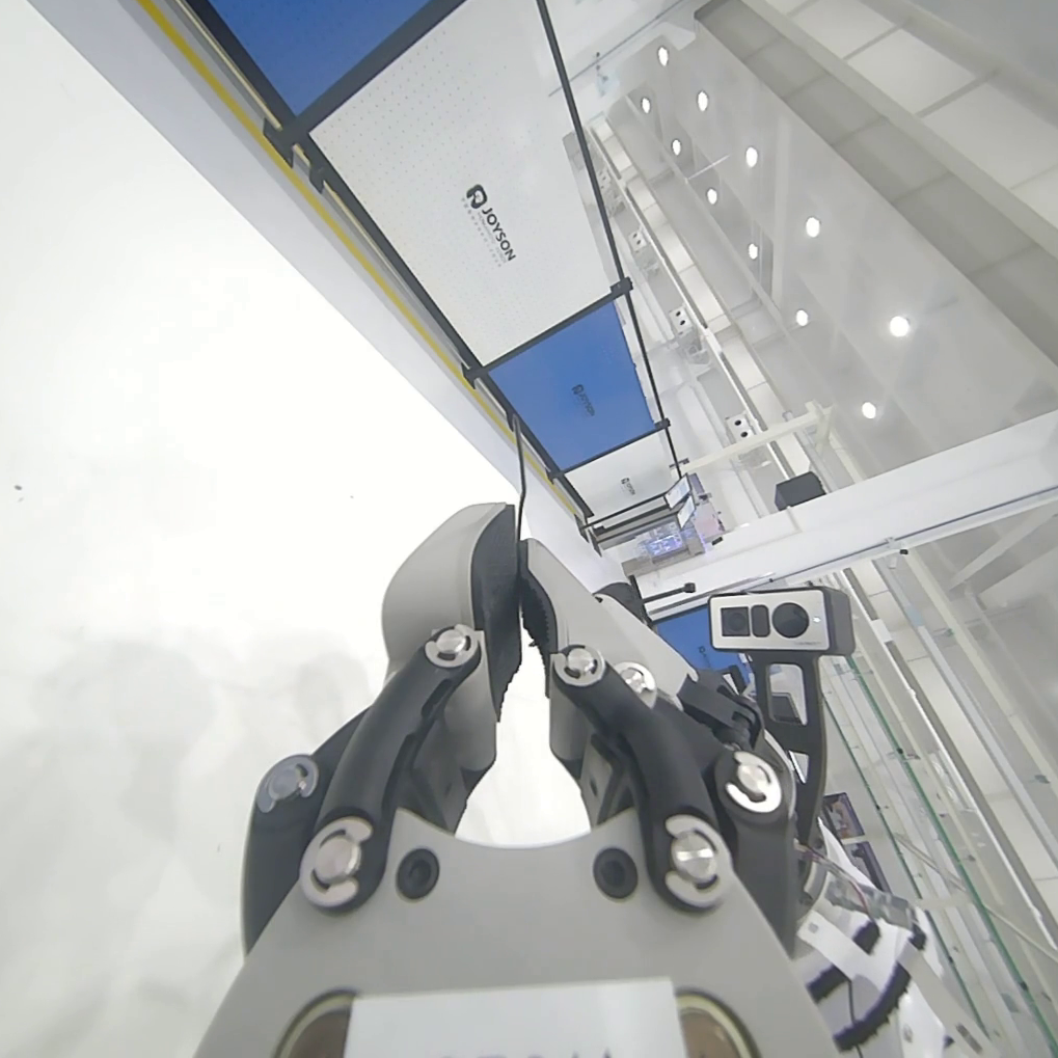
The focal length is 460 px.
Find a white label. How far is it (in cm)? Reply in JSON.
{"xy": [591, 1018], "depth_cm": 4.7}
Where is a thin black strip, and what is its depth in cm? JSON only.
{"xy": [314, 154], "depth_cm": 182.5}
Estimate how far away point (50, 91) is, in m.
0.248
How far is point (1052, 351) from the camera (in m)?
2.712
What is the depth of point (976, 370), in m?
3.115
